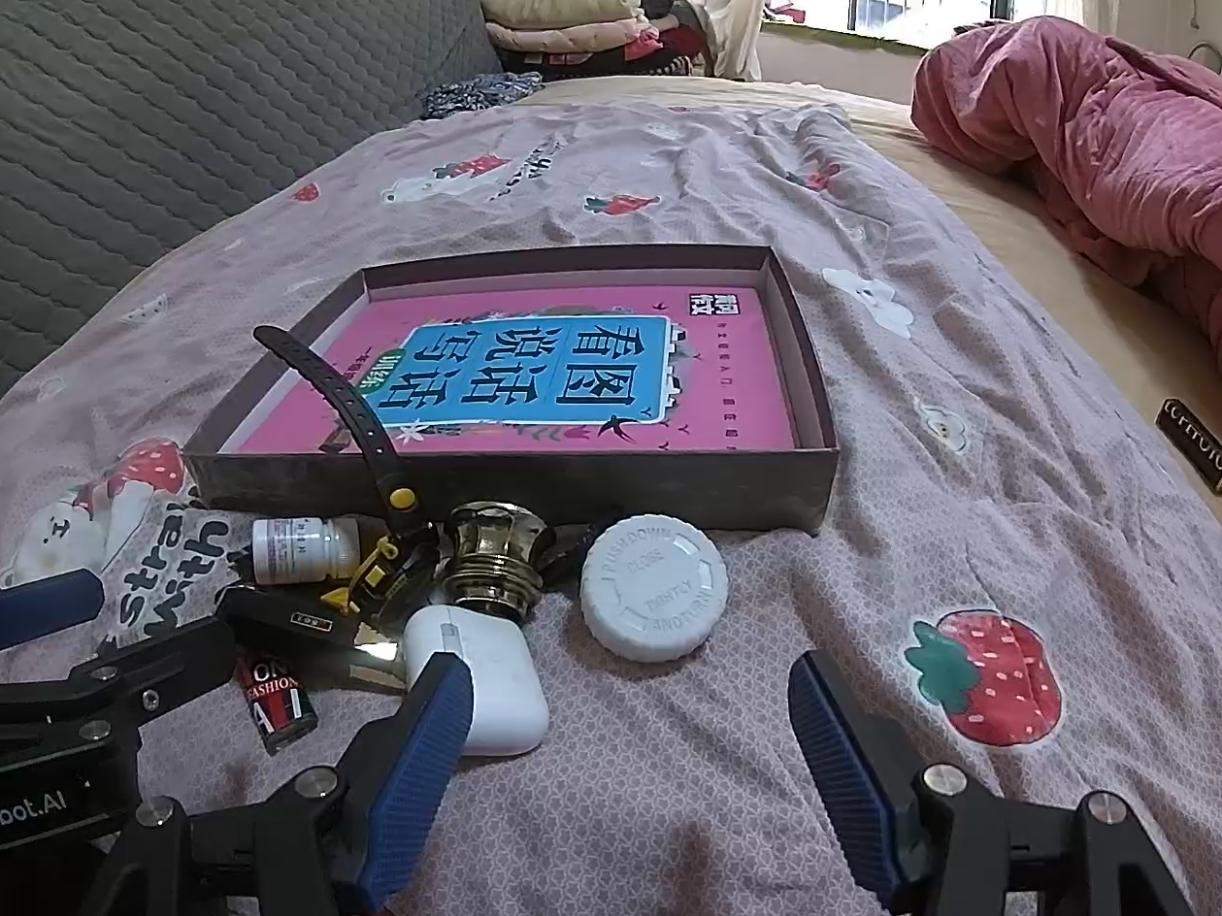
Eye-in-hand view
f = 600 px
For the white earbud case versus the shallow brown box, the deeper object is the shallow brown box.
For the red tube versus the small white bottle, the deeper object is the small white bottle.
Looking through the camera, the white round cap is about 19.4 cm away.
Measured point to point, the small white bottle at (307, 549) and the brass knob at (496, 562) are 8.7 cm apart.
